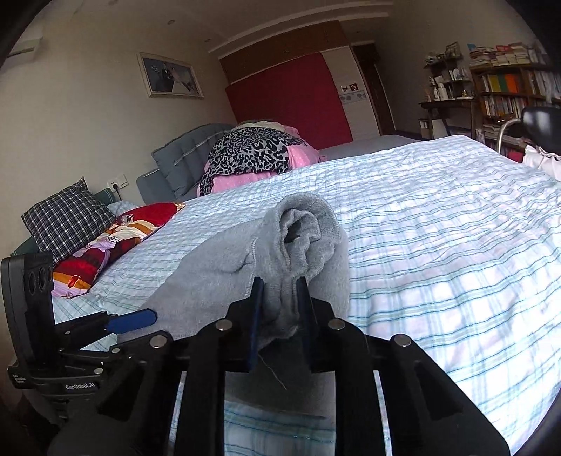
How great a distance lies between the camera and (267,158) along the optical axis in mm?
1151

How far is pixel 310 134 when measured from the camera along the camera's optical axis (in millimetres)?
3317

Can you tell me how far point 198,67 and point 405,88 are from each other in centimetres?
384.7

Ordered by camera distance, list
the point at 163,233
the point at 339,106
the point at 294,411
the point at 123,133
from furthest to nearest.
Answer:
the point at 339,106, the point at 123,133, the point at 163,233, the point at 294,411

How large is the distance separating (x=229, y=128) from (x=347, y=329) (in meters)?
3.032

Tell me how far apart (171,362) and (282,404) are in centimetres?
10.7

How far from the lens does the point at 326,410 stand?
10.6 cm

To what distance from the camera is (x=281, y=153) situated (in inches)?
44.82

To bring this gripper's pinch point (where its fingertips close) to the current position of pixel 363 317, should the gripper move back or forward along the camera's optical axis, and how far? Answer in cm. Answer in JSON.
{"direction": "forward", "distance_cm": 4.6}

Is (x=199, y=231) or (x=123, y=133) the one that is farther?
(x=123, y=133)

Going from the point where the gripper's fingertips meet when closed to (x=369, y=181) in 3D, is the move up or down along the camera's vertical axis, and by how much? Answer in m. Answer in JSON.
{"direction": "up", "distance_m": 0.167}

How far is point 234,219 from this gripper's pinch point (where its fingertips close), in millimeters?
512

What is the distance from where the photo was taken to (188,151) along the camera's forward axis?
164.9 cm

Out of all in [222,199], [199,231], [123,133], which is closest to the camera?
[199,231]

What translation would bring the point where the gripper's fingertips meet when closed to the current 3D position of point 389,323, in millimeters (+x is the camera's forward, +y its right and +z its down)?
(26, 94, 43)

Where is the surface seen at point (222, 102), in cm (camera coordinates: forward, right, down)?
(304.5, -92.3, -209.8)

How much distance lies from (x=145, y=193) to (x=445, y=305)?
1.716 m

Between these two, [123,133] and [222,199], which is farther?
[123,133]

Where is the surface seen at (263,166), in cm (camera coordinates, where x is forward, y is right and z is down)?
(115.5, -8.1, -34.8)

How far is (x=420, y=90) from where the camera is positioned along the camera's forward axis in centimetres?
255.6

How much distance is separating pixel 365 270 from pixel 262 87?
3853 mm

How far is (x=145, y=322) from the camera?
0.182 m

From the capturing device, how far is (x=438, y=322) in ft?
0.427

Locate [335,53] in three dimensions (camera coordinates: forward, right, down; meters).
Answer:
(2.767, 1.010, -3.128)

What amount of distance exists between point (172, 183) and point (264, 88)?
2.718 meters

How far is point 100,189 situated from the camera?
1.025 metres

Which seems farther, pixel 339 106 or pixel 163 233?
pixel 339 106
